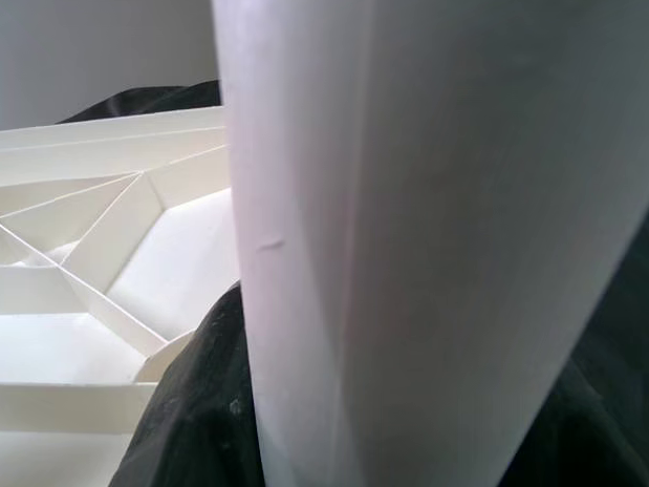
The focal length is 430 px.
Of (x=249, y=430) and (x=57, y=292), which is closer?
(x=249, y=430)

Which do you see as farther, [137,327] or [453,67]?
[137,327]

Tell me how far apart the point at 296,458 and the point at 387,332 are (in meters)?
0.023

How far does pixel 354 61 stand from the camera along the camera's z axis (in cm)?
4.4

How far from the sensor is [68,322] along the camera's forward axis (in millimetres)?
259

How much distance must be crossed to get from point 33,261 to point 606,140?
32.5 centimetres

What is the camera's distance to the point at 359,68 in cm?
4.4

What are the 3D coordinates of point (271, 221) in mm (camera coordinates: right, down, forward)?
(-7, -3, 57)

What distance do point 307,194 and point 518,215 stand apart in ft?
0.083

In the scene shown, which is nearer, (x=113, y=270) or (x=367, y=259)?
(x=367, y=259)

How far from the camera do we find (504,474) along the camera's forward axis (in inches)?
2.53

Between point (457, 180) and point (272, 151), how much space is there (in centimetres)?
2.3

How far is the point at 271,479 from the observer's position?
0.207 ft

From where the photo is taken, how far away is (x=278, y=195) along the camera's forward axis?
55mm

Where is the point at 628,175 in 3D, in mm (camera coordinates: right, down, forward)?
(36, -8, 50)

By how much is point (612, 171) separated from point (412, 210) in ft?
0.079

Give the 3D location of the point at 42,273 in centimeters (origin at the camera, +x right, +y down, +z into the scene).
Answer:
(-16.8, 1.8, 25.0)

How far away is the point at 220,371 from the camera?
0.204 feet

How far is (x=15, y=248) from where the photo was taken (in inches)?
11.50

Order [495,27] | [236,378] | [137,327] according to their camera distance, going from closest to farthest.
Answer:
[495,27] < [236,378] < [137,327]

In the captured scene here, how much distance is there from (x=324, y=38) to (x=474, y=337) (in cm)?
4.2

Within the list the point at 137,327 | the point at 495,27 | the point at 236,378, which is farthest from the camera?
the point at 137,327

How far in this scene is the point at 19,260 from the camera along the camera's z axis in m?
0.297
